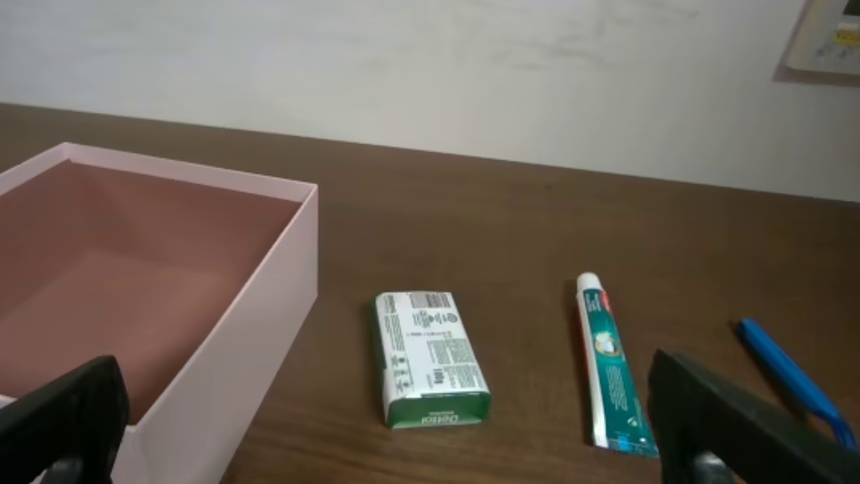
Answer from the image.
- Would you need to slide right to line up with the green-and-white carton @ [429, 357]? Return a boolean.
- true
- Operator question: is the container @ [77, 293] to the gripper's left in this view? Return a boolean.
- true
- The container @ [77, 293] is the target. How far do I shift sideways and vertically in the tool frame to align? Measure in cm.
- left: 21.3 centimeters; down: 14.5 centimeters
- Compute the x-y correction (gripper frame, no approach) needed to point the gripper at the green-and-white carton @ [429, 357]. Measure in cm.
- right: 3.0 centimeters; down: 13.7 centimeters
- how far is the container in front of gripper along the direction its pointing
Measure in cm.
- 23.1 centimeters
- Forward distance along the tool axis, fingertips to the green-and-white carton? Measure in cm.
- 16.0 centimeters
